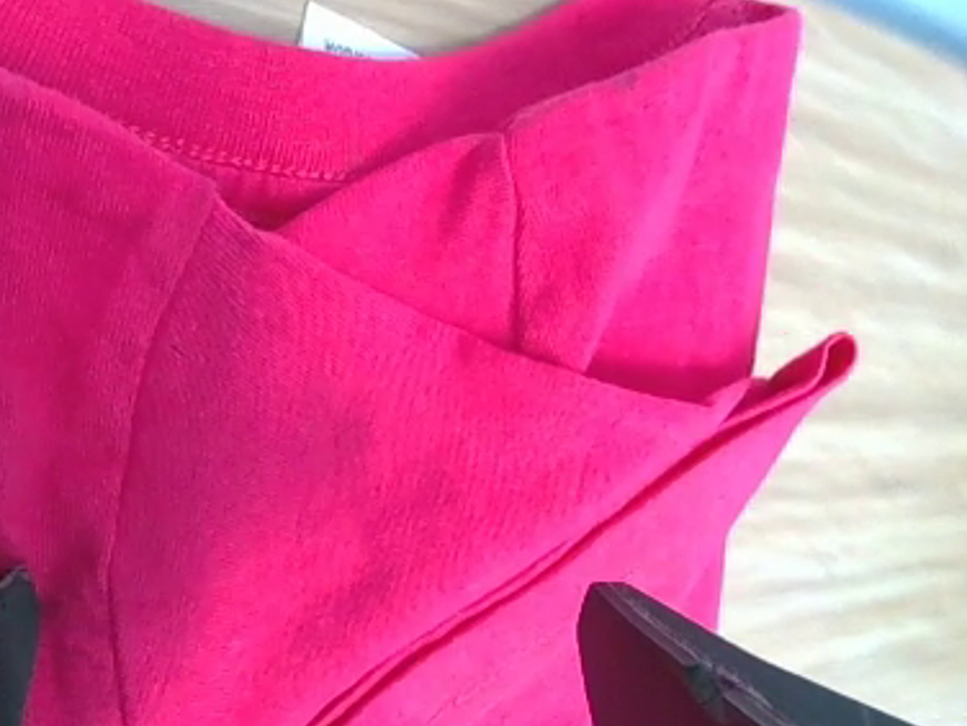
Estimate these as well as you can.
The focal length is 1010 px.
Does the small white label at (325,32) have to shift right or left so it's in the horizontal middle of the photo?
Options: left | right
right
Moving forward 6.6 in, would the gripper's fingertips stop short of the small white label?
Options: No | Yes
No
